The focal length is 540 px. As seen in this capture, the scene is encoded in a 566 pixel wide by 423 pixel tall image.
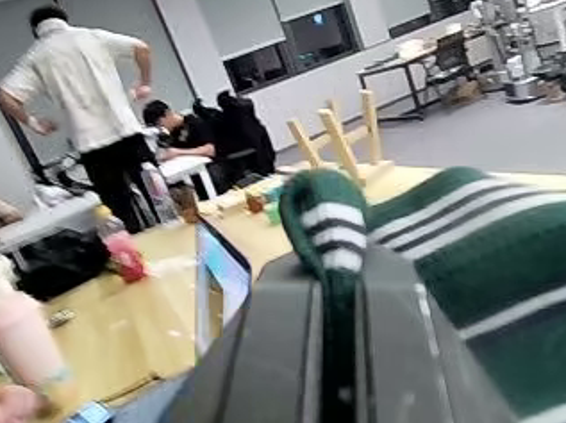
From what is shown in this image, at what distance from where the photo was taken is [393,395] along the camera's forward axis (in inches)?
2.42

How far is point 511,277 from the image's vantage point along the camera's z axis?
0.12 metres

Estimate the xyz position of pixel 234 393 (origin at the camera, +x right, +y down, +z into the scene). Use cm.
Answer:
(-0.6, 2.1, 6.4)

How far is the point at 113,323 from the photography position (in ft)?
3.53

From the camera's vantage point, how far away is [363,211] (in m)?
0.10

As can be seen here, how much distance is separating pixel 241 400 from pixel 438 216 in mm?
74

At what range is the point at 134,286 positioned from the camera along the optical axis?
1.24 metres

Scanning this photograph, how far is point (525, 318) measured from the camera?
117mm

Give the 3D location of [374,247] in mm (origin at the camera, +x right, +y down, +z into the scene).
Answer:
(16, 6, 91)

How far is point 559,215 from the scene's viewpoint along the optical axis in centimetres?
11.6

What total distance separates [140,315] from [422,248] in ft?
3.32

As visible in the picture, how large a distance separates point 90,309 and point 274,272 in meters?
1.21

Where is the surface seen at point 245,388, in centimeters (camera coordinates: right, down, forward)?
(-0.4, 2.1, 6.5)

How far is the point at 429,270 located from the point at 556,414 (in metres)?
0.04

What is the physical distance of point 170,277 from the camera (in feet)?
3.98

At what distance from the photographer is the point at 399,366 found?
64 millimetres
